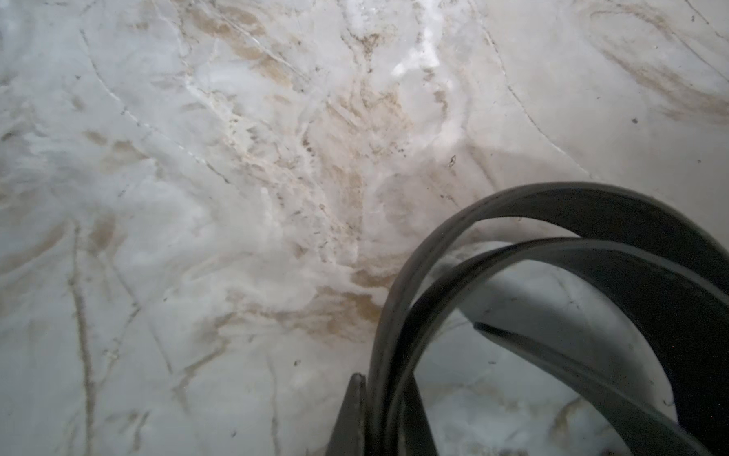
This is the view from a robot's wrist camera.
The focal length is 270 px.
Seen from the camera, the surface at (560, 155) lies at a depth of 130 mm.
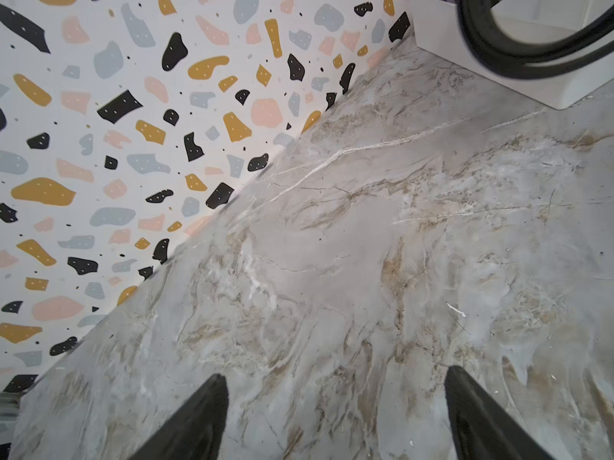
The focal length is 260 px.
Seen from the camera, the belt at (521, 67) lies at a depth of 295 mm.
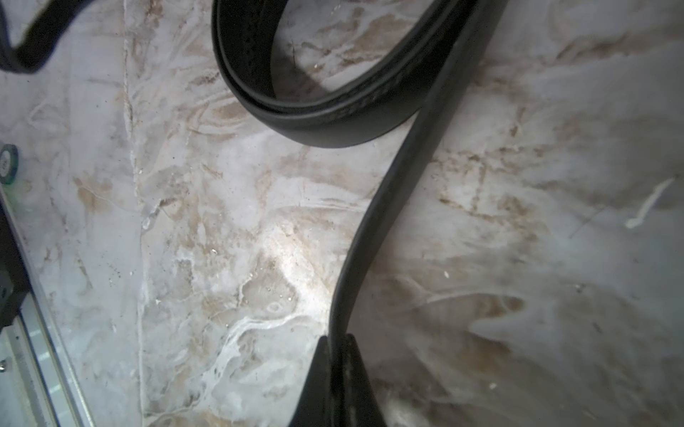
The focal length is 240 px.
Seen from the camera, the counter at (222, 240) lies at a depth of 141 mm.
